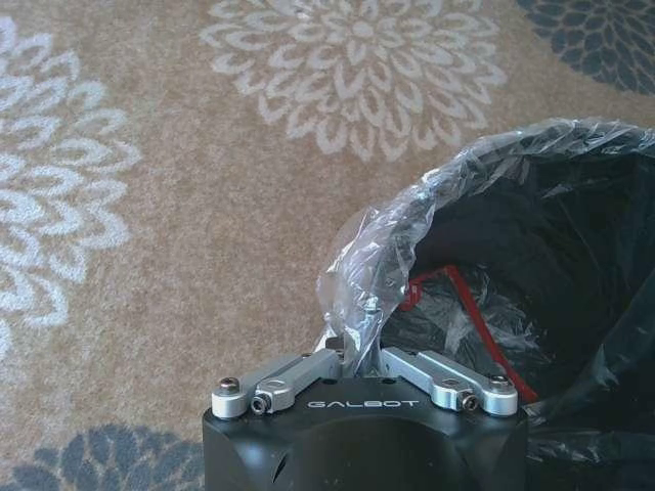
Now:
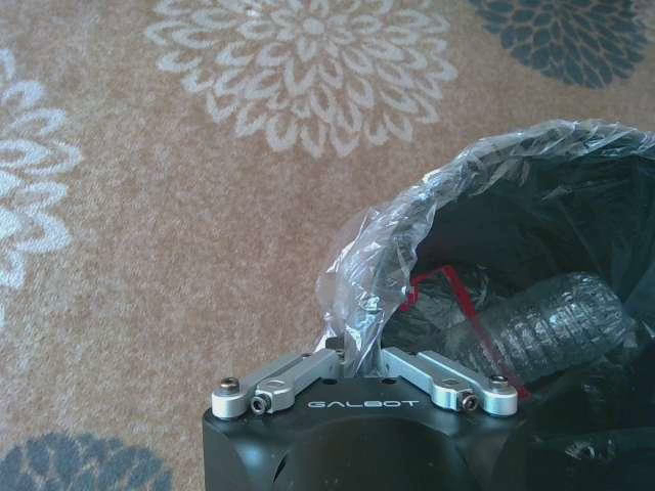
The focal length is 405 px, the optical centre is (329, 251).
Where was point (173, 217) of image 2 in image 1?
[226, 217]
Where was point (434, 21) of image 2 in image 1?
[484, 25]
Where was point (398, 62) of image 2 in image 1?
[447, 66]
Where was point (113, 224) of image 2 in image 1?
[168, 222]
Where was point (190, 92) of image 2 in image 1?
[243, 94]
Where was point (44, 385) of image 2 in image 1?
[104, 377]
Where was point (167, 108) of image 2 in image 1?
[221, 110]
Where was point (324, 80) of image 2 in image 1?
[374, 83]
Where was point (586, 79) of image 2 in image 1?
[640, 85]
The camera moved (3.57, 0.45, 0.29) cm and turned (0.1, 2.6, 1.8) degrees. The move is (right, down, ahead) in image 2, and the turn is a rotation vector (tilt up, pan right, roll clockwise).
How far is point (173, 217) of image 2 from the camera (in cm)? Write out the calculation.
Same point in image 1: (226, 217)
Lens distortion: small
Corrected for the turn = (226, 217) rotated by (-0.1, -2.6, -1.8) degrees = (205, 221)
Parallax in x = 205 - 173 = 32 px
Pixels from centre = 205 - 329 = -124 px
Depth = (focal length * move right - pixels from centre * move ahead) / parallax = (405 * 3.57 - (-124) * 0.29) / 32 = (1445.85 - (-35.96)) / 32 = 1481.81 / 32 = 46.3 cm
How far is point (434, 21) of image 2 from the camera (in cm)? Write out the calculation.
Same point in image 1: (484, 25)
Lens distortion: small
Corrected for the turn = (484, 25) rotated by (-0.1, -2.6, -1.8) degrees = (456, 25)
Parallax in x = 456 - 434 = 22 px
Pixels from centre = 456 - 329 = 127 px
Depth = (focal length * move right - pixels from centre * move ahead) / parallax = (405 * 3.57 - 127 * 0.29) / 22 = (1445.85 - 36.83) / 22 = 1409.02 / 22 = 64.0 cm
